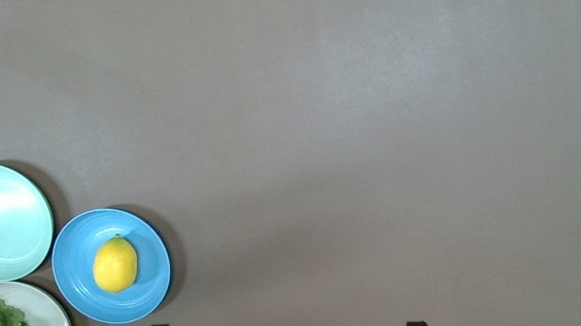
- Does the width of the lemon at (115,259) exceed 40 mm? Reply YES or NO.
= YES
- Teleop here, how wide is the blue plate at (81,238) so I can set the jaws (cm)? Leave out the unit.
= 19.9
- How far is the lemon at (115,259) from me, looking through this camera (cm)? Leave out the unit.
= 61.8
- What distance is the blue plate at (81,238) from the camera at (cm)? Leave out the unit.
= 66.7
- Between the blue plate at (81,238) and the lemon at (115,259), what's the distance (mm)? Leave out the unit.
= 100
